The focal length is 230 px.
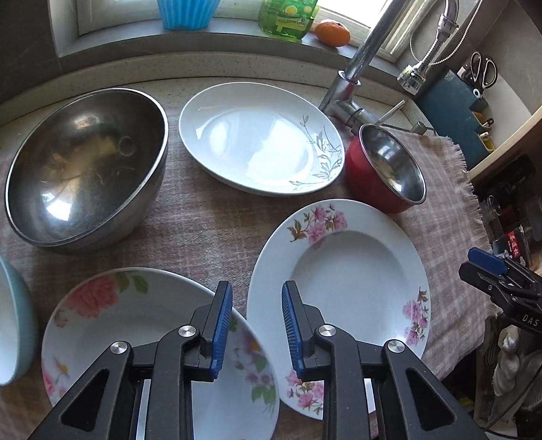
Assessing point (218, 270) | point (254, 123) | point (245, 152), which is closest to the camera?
point (218, 270)

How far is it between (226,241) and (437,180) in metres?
0.414

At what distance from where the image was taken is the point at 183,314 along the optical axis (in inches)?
5.62

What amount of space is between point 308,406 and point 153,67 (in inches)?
18.76

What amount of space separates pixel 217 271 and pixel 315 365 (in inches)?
5.03

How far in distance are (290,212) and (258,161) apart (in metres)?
0.066

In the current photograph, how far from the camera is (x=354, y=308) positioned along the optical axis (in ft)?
0.631

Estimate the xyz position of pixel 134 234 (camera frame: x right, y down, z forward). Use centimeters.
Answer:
(-11.5, 1.1, 16.8)

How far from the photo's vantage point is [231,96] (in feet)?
0.835

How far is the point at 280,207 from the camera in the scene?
22.0 centimetres

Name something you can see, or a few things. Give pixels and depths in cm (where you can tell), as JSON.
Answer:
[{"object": "rose plate", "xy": [103, 324], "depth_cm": 12.1}, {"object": "oval plate", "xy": [257, 137], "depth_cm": 25.5}, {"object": "deep pink-blossom plate", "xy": [351, 283], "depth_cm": 20.2}, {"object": "steel bowl", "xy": [86, 167], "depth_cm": 14.1}, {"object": "red bowl", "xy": [385, 175]}]

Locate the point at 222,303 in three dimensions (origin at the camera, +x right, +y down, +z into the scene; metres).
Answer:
(-0.021, 0.037, 0.097)

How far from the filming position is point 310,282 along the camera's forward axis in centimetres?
19.5

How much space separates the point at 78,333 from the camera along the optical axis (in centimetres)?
10.7

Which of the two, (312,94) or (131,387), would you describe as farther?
(312,94)

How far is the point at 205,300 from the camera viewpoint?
0.142 m

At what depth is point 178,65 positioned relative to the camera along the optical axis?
0.968ft

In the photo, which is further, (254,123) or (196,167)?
(254,123)
